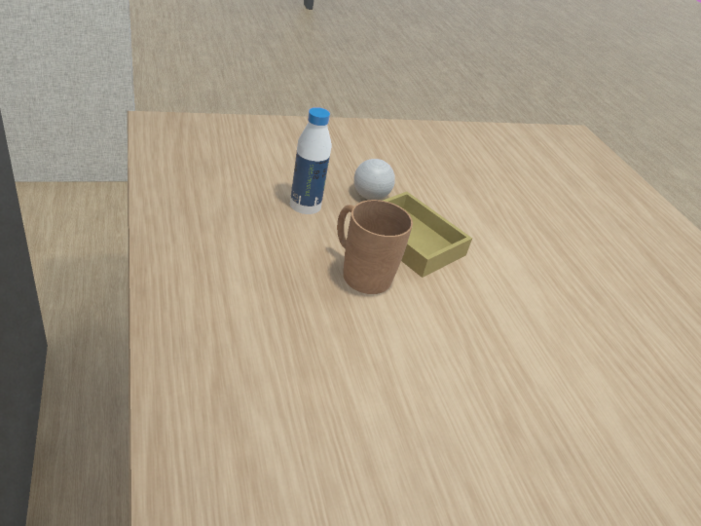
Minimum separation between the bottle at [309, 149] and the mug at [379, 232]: 8.9 cm
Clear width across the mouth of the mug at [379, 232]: 7.6 cm
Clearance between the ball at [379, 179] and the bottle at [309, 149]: 5.8 cm
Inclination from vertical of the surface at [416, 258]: 1°
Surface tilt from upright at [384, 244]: 1°
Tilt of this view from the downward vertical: 51°
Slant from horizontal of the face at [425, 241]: 0°
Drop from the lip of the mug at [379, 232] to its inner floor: 9.8 cm
